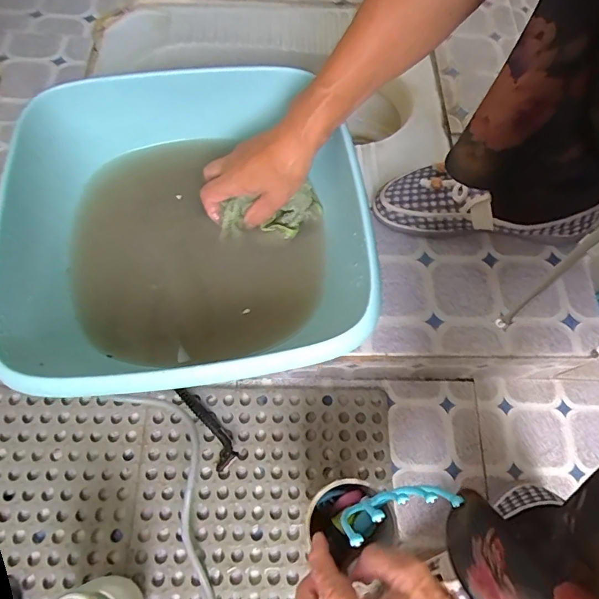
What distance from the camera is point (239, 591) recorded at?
18.33 inches

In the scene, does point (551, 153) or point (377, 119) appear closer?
point (551, 153)

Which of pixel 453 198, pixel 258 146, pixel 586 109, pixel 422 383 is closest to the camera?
pixel 586 109

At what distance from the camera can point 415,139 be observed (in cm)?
59.5

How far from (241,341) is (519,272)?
1.058ft

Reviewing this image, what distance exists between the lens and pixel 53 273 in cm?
43.5

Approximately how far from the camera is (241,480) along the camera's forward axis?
506 millimetres

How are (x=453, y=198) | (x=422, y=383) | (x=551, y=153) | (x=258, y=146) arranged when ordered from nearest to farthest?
(x=551, y=153), (x=258, y=146), (x=453, y=198), (x=422, y=383)

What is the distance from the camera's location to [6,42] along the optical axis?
2.036 ft

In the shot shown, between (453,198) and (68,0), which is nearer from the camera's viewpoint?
(453,198)

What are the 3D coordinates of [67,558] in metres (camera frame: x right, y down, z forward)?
(-0.241, 0.268, 0.467)

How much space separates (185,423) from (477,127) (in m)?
0.435

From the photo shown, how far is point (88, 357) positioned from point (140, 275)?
15.9 centimetres

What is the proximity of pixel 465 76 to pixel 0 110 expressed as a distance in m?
0.642

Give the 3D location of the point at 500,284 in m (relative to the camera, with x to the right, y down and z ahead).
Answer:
(0.229, -0.018, 0.492)

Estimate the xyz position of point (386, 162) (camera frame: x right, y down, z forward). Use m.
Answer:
(0.119, -0.186, 0.587)

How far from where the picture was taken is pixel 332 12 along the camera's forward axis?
66.0cm

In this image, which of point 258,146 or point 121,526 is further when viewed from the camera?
point 121,526

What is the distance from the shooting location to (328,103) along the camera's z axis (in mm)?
381

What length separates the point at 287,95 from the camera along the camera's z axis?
48.4cm

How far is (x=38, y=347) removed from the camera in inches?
14.45

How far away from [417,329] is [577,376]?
26.8cm

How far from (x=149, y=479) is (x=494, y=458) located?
1.333 feet
